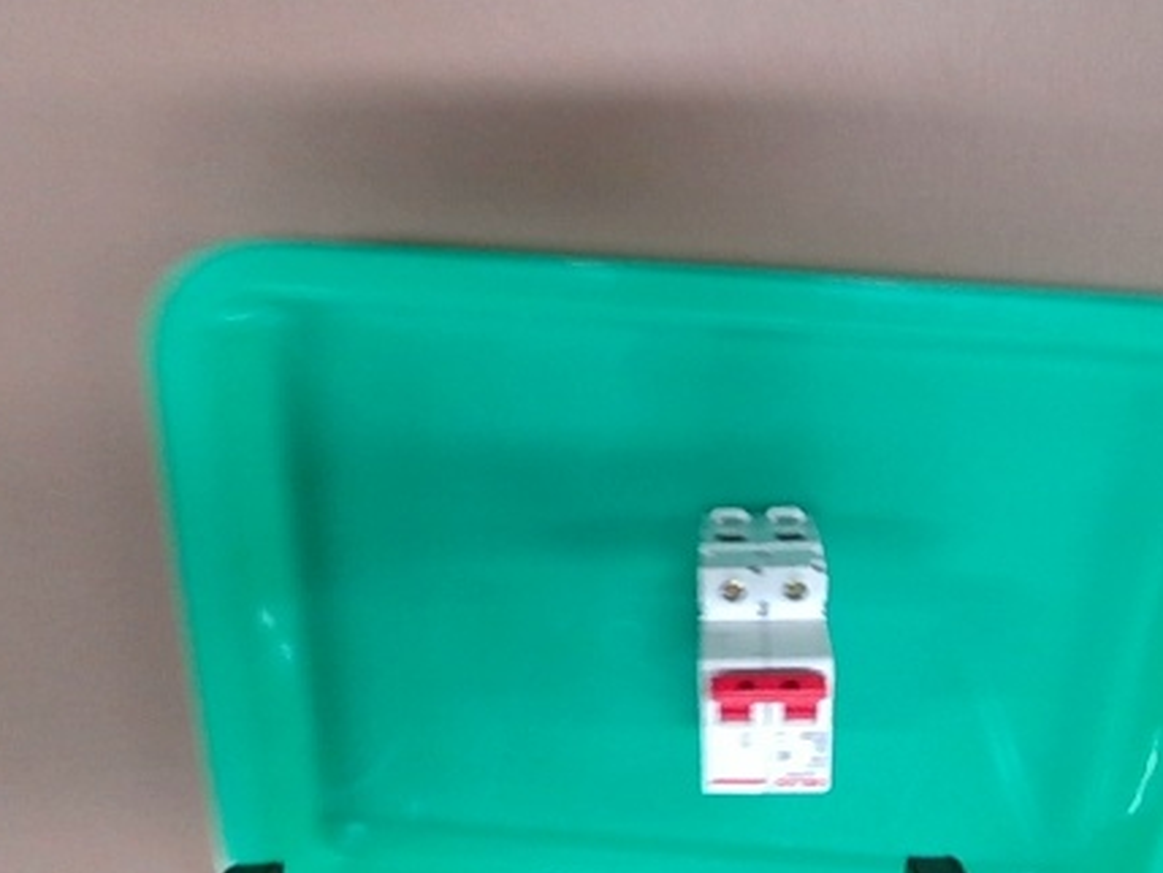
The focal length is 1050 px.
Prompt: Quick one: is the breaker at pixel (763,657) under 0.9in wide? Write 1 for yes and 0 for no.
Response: 0

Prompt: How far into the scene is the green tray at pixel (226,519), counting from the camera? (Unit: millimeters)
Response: about 318mm

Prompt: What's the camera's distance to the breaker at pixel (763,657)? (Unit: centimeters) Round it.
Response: about 28cm

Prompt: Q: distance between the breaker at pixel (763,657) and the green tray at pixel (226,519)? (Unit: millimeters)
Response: about 167mm

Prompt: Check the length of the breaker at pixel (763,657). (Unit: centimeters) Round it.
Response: about 8cm

